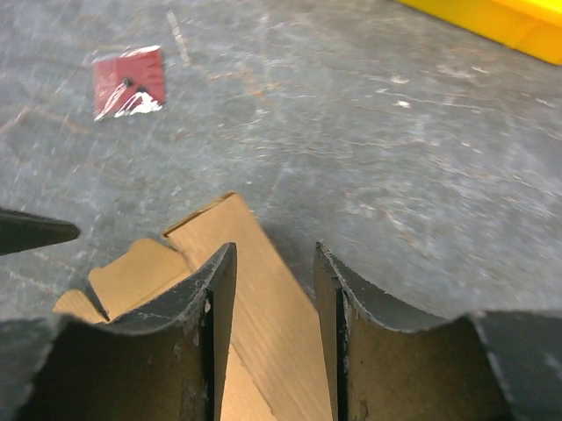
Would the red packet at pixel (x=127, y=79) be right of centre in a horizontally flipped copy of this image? yes
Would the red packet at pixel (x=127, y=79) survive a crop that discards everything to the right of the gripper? yes
